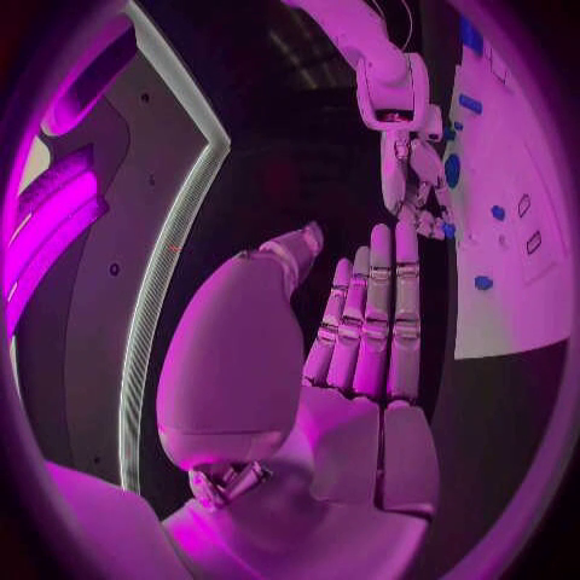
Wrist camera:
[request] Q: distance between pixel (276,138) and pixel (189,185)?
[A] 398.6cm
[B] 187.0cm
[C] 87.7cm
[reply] [C]
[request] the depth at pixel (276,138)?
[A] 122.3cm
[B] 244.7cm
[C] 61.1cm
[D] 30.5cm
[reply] [A]
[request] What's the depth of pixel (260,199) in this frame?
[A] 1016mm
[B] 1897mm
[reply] [A]
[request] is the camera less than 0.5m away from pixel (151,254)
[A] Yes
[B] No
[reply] [B]
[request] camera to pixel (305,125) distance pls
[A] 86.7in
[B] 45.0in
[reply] [B]
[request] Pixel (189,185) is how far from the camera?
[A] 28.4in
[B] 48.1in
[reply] [B]
